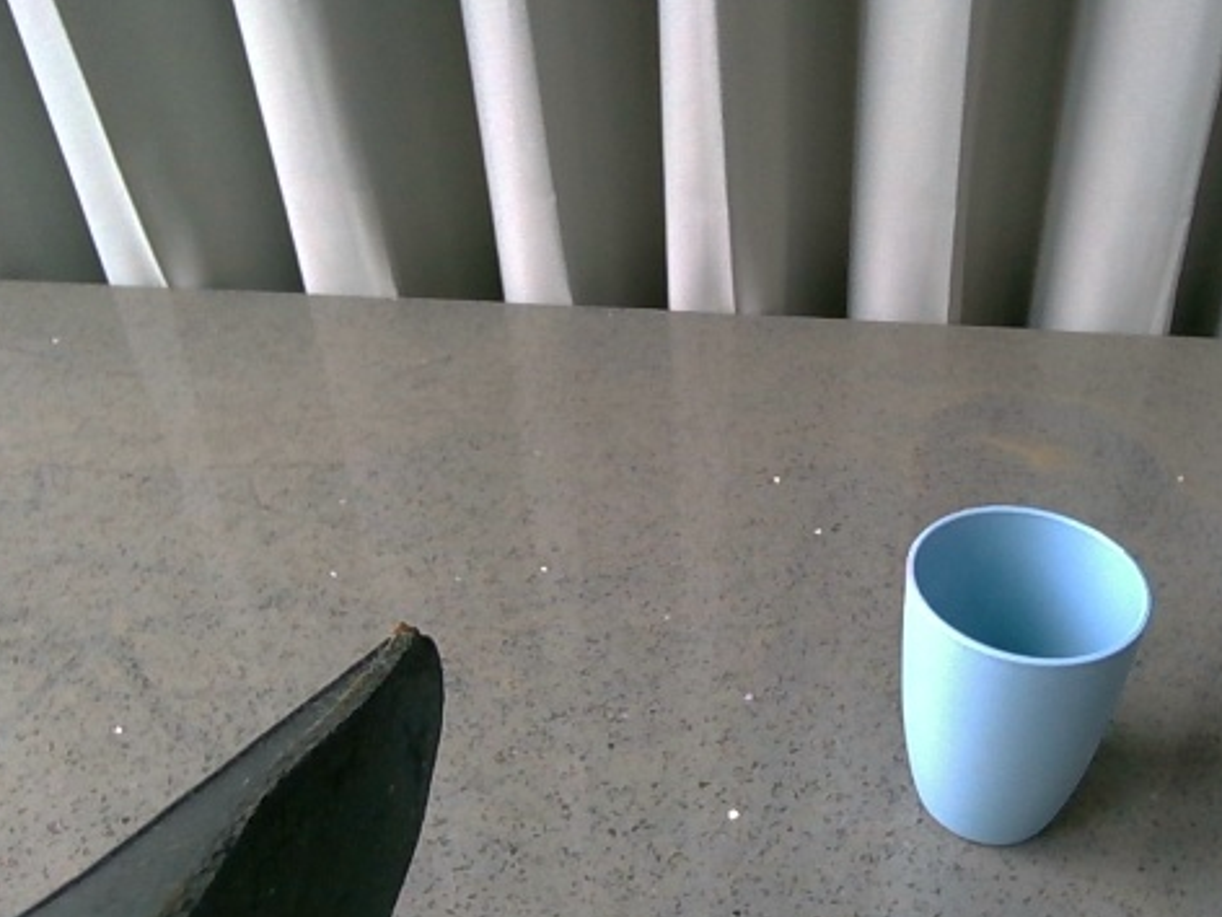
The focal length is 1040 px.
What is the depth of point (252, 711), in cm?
42.2
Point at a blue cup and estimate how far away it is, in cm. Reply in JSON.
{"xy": [1026, 607], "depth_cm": 37.8}
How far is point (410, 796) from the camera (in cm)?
9.4
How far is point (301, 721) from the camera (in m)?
0.083
